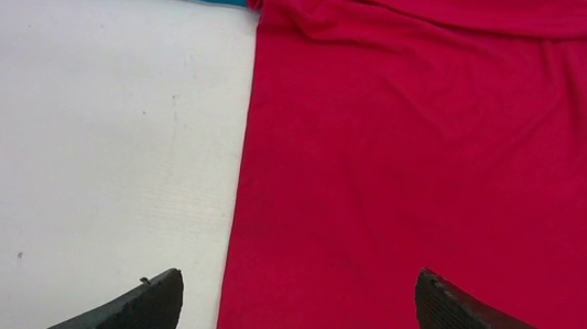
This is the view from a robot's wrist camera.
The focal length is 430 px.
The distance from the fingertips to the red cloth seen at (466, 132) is 32.9 cm.
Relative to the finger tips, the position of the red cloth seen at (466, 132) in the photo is higher.
